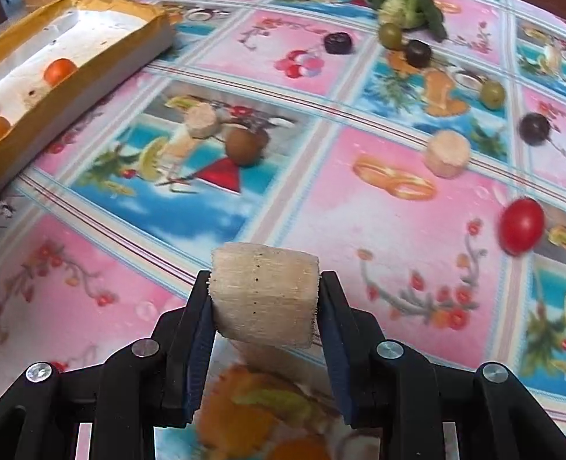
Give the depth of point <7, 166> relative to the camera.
202 millimetres
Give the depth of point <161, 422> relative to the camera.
68 millimetres
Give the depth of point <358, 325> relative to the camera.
92 millimetres
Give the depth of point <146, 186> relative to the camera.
211 millimetres
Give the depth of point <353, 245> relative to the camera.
189 millimetres
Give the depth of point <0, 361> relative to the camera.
145 millimetres
